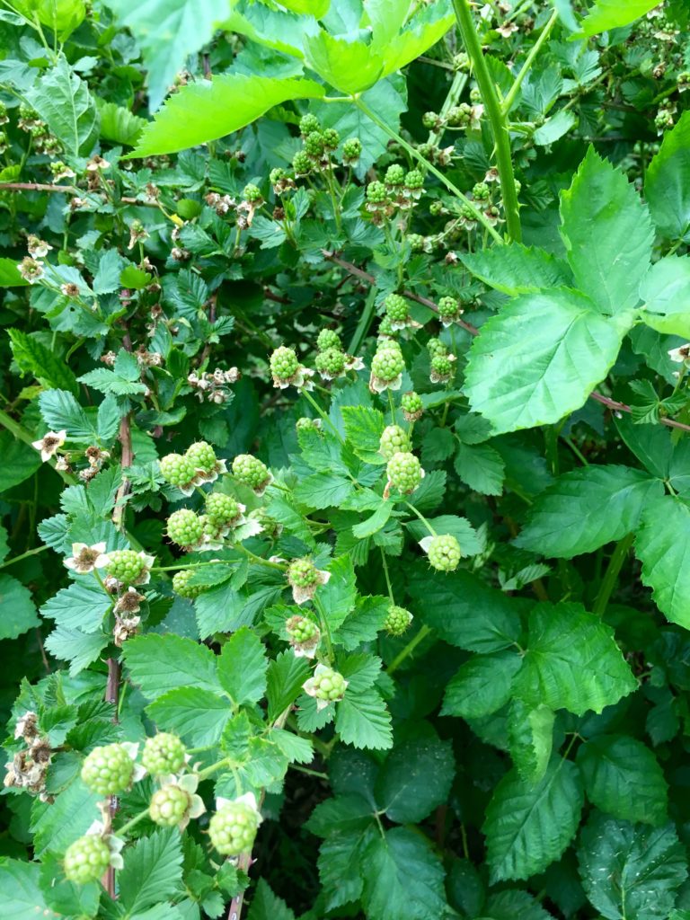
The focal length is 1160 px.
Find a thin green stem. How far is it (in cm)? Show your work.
Location: (431, 167)
Edges: (352, 98), (501, 237)
Span in pixels = sqrt((501 - 352)^2 + (237 - 98)^2) = 204 px
True span: about 7.6 cm
Distance = focal length * true span / span in pixels = 1160 * 7.6 / 204 = 43.2 cm
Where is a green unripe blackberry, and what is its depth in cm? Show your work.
Location: (234, 828)
Edges: (222, 853), (246, 804)
Span in pixels = sqrt((246 - 222)^2 + (853 - 804)^2) = 55 px
True span: about 1.5 cm
Distance = focal length * true span / span in pixels = 1160 * 1.5 / 55 = 31.6 cm
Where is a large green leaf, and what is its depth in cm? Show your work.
Location: (217, 110)
Edges: (130, 154), (313, 81)
Span in pixels = sqrt((313 - 130)^2 + (154 - 81)^2) = 197 px
True span: about 6.3 cm
Distance = focal length * true span / span in pixels = 1160 * 6.3 / 197 = 37.1 cm
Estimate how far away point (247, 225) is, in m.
0.491
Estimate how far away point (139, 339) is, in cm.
50.7
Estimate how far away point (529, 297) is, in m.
0.389
